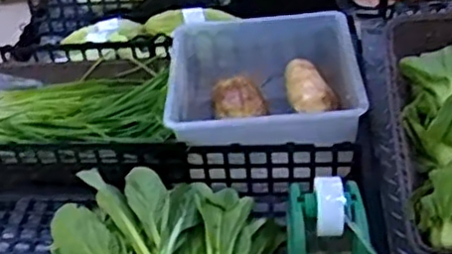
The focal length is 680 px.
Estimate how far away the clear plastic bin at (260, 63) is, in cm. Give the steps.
Endpoints: (166, 84), (364, 84)
Actual size: about 33.9 cm
Size in the image = 364 - 166 = 198 px
Distance = focal length * actual size / size in the image = 680 * 33.9 / 198 = 116.4 cm
